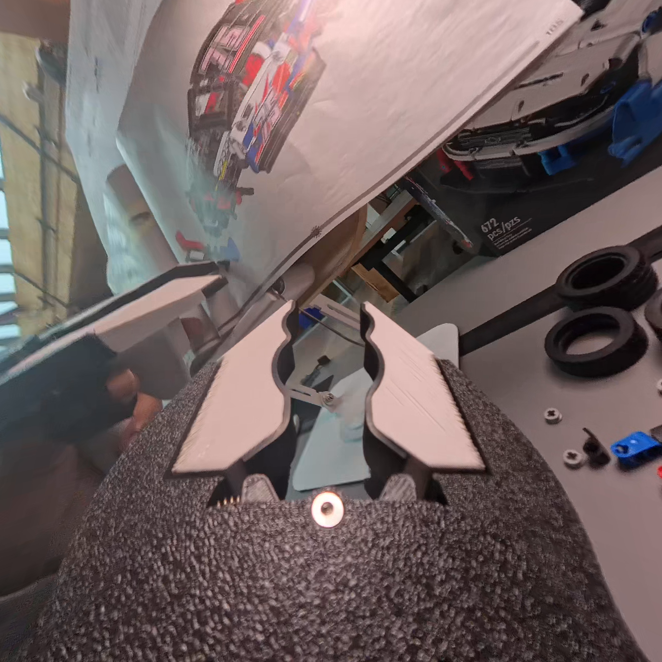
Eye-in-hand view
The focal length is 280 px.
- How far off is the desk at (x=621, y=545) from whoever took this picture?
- Around 10.8 cm
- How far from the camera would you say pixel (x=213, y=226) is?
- Around 18.6 cm
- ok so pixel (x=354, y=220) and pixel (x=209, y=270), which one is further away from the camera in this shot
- Pixel (x=209, y=270)
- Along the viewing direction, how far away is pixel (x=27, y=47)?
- Around 228.3 cm
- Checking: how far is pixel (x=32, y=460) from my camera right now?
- Around 13.7 cm
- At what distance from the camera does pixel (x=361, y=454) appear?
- Around 26.7 cm
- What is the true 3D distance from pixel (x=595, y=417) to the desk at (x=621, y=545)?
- Around 5.7 cm
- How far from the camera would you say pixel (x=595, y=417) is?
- Around 14.3 cm
